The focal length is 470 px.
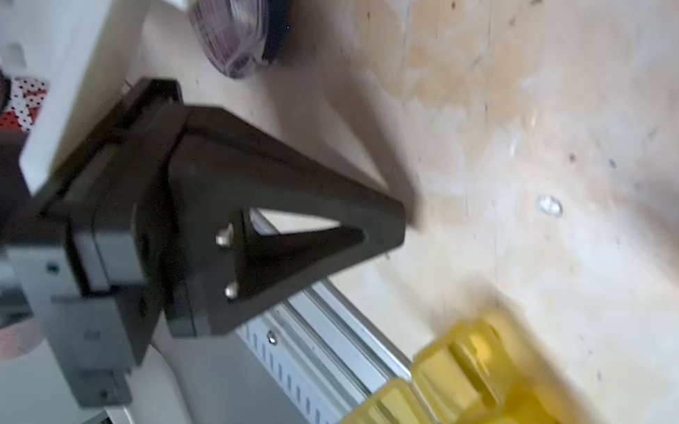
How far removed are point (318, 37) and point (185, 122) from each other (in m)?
0.064

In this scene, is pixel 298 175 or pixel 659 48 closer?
pixel 659 48

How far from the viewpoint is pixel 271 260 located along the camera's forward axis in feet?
0.608

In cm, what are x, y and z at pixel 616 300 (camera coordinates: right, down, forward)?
(8.0, 2.4, 12.3)

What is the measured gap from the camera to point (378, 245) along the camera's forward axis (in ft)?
0.576

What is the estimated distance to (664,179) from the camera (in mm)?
104

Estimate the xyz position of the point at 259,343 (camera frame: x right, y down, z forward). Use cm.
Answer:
(-5.6, 9.1, 35.3)

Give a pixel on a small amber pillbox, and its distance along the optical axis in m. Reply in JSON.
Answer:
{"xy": [490, 399], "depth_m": 0.154}

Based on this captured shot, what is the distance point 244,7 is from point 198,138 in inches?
2.68

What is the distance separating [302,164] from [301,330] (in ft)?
0.491

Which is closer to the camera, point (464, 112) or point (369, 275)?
point (464, 112)

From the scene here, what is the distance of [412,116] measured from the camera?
16.5cm

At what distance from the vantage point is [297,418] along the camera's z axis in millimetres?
347

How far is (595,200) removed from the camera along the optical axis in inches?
4.72

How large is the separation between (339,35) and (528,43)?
0.081 metres

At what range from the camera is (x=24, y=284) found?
12.7 cm

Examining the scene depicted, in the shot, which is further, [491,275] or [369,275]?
[369,275]

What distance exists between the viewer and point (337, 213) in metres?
0.166

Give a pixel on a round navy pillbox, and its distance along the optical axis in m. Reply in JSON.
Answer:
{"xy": [245, 3], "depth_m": 0.196}
